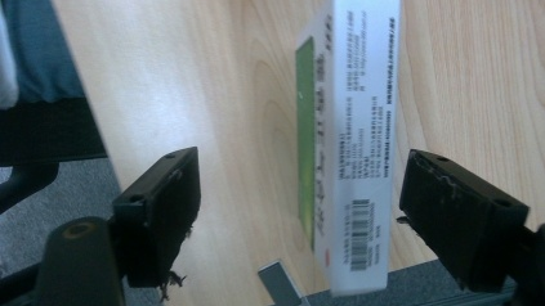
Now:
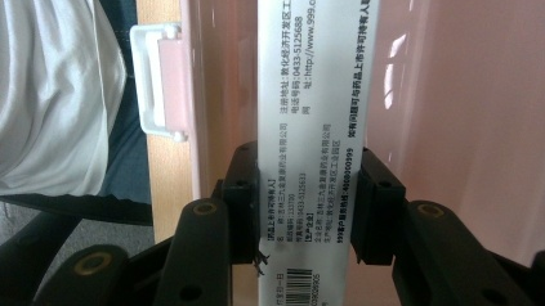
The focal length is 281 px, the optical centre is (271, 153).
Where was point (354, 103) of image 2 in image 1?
moved
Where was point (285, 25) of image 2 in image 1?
moved
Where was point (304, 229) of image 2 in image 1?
moved
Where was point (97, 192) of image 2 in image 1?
[12, 69]
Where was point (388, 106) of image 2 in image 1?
out of view
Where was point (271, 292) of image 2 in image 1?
moved
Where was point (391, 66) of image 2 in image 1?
out of view
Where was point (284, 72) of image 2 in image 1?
moved
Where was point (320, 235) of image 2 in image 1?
moved
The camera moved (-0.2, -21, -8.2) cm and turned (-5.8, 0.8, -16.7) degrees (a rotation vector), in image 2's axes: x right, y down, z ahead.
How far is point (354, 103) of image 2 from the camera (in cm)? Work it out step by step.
Match in image 1: it moved, so can't triangulate
Estimated depth: about 7.3 cm
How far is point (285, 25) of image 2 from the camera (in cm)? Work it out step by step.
Match in image 1: it moved, so can't triangulate
Estimated depth: about 6.7 cm
